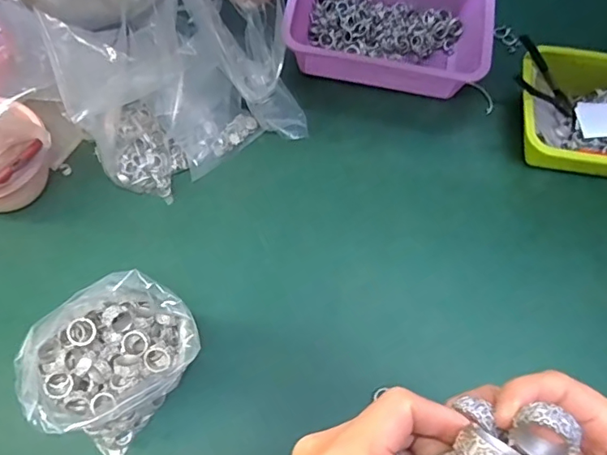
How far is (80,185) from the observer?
28.11 inches

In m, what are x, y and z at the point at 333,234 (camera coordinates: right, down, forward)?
(0.041, 0.012, 0.711)

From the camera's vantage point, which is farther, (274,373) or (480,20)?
(480,20)

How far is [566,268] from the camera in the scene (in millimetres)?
711

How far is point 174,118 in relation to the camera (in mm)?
699

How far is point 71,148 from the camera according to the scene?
2.393 feet

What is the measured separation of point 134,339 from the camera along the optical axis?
0.499 m

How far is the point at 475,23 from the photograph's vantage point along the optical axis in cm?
83.8

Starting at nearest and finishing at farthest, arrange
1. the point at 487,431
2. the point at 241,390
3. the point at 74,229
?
the point at 487,431 < the point at 241,390 < the point at 74,229

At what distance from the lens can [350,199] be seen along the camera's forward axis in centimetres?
73.4

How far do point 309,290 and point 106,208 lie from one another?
30.0cm

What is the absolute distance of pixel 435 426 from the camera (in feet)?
0.639

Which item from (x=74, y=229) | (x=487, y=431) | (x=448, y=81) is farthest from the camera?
(x=448, y=81)

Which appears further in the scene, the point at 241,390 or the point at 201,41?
the point at 201,41

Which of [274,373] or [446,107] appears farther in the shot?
[446,107]

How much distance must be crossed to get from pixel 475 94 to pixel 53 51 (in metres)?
0.616

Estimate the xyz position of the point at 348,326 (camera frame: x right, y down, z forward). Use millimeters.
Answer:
(58, 129, 655)

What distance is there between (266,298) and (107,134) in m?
0.299

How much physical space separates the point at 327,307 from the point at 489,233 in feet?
0.843

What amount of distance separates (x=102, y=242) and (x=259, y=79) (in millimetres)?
299

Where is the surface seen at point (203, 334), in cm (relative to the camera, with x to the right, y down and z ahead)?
(-12.6, 13.5, 62.9)

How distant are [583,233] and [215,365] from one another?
541mm

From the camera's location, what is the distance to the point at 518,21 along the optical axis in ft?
3.437
